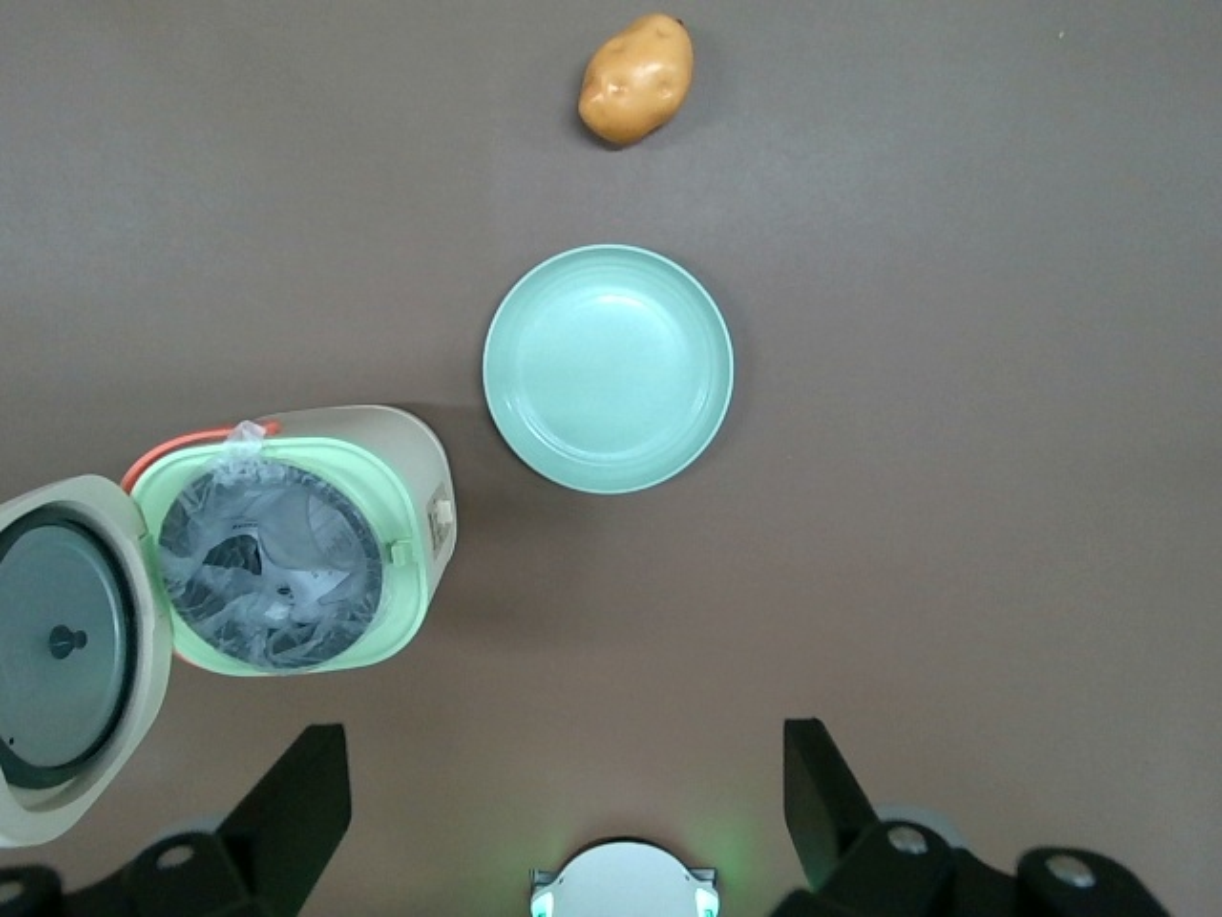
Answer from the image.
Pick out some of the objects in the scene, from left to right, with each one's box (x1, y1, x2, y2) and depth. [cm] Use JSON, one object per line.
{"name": "white trash can", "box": [0, 405, 456, 846], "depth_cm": 46.1}
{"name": "turquoise plate", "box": [483, 245, 733, 493], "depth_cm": 60.3}
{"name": "brown potato", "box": [579, 13, 693, 145], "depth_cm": 50.4}

